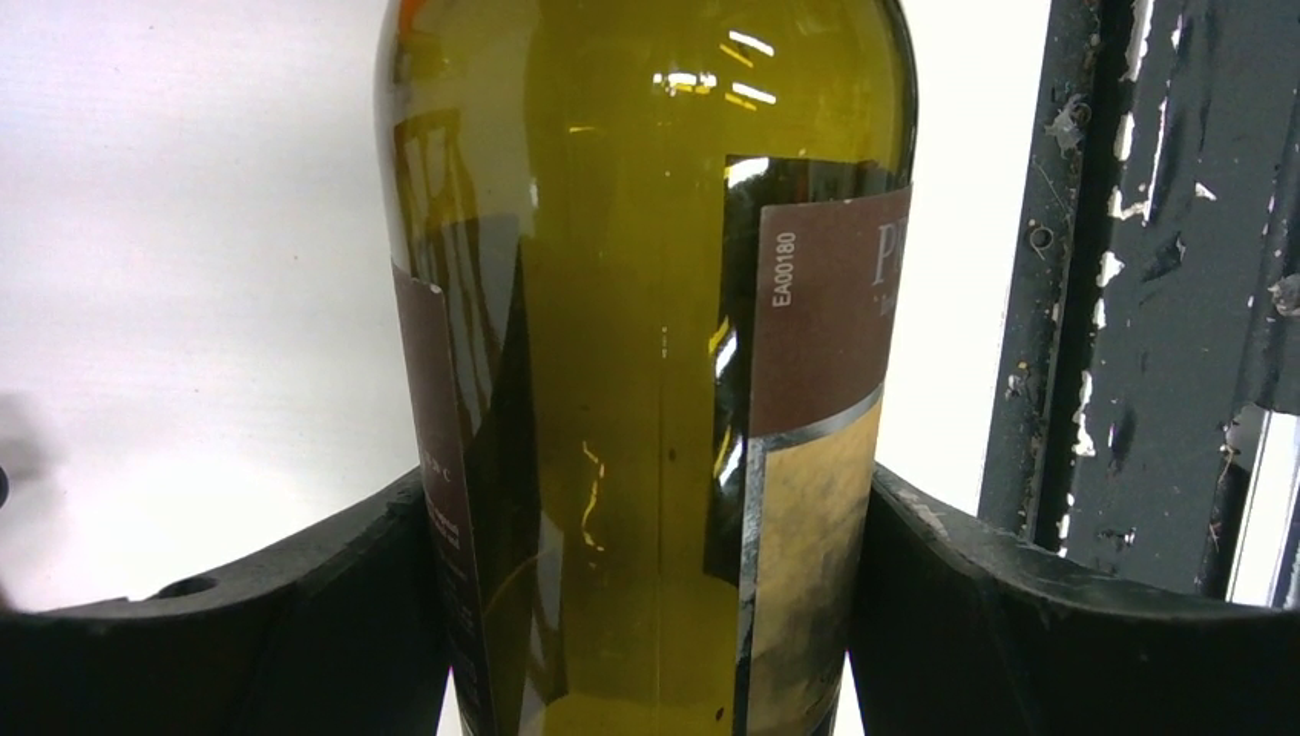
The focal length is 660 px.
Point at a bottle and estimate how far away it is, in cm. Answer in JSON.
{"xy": [647, 152], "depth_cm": 6.6}
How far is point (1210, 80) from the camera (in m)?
0.167
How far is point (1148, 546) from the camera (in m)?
0.190
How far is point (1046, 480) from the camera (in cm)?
19.3
